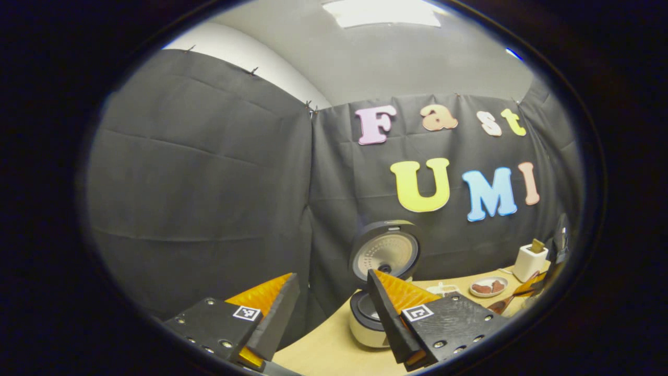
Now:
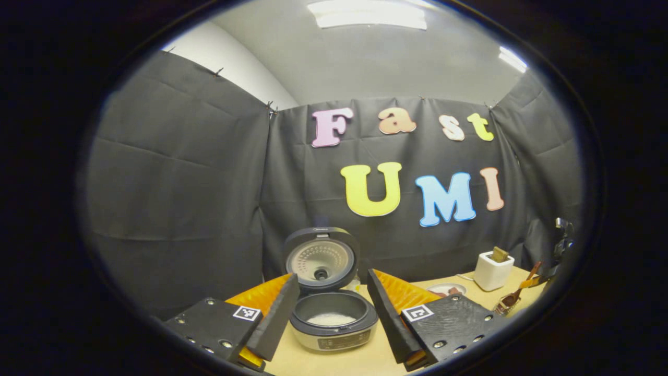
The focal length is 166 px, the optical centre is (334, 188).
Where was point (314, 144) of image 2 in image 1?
[361, 141]
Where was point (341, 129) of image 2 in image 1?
[386, 127]
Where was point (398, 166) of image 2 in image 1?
[446, 161]
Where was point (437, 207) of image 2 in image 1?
[482, 202]
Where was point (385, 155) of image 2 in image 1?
[431, 152]
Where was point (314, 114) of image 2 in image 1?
[357, 112]
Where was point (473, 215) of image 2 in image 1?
[514, 209]
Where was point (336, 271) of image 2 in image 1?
[398, 265]
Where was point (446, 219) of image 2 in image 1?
[491, 214]
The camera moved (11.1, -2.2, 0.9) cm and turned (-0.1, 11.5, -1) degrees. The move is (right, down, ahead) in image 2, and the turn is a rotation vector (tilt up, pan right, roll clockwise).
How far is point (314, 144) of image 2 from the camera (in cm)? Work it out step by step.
Same point in image 1: (361, 141)
Lens distortion: too large to triangulate
Depth by eye ≈ 110.2 cm
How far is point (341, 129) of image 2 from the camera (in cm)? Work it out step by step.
Same point in image 1: (386, 127)
Lens distortion: too large to triangulate
Depth by eye ≈ 108.7 cm
